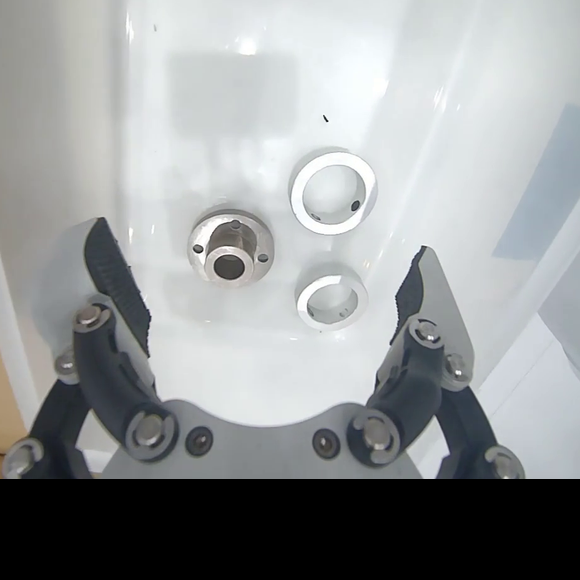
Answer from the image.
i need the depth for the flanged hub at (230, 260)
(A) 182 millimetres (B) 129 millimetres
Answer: (A) 182 millimetres
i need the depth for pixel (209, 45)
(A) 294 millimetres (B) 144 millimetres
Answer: (B) 144 millimetres
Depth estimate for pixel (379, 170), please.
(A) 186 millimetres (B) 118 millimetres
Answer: (A) 186 millimetres
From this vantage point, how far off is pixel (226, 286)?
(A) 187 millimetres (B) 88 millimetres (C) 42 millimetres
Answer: (A) 187 millimetres
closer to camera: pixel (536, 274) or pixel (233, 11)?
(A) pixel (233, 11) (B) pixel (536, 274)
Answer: (A) pixel (233, 11)
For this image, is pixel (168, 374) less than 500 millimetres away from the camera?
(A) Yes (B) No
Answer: (A) Yes
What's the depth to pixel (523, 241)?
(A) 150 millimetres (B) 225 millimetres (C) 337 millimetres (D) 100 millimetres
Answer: (B) 225 millimetres
